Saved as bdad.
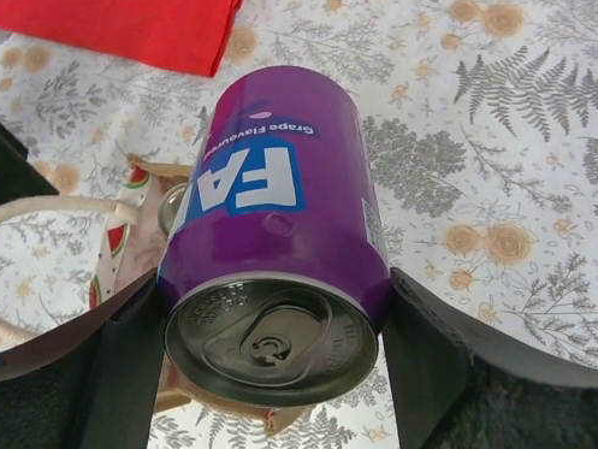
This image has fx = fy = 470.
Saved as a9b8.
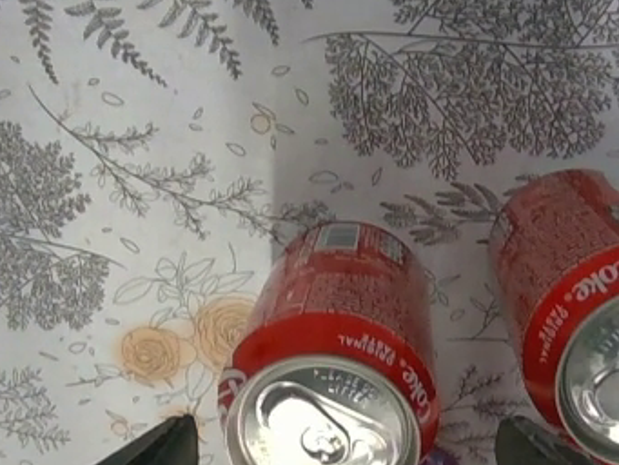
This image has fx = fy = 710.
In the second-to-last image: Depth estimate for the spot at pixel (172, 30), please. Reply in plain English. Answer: 0.556 m, roughly.
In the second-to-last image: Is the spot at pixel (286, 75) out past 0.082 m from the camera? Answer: yep
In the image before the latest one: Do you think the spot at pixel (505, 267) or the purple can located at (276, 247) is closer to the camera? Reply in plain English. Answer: The nearer one is the purple can located at (276, 247).
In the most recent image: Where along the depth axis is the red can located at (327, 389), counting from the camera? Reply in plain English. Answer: Roughly 0.186 m.
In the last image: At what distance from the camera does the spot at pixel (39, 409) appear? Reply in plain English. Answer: It's about 0.334 m away.
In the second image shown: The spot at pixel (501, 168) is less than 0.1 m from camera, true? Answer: nope
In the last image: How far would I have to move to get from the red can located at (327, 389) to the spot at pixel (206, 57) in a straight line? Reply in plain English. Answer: 0.148 m or so.
